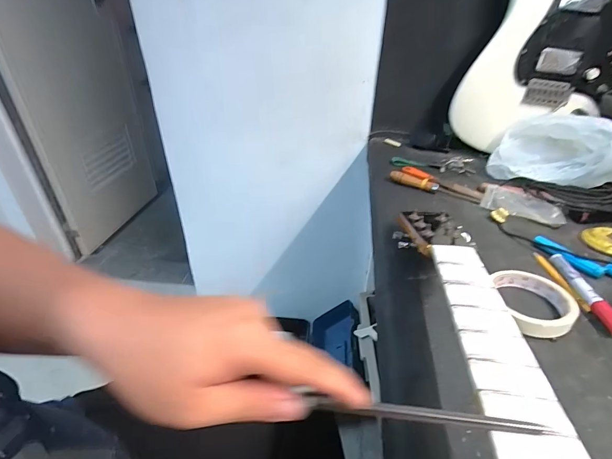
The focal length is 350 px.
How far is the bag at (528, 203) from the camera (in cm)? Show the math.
Edge pixels: (482, 196), (566, 218)
Physical span: about 14.7 cm
Span in pixels = sqrt((566 - 482)^2 + (218 - 196)^2) = 87 px
Depth = focal length * physical span / span in pixels = 350 * 14.7 / 87 = 59.1 cm
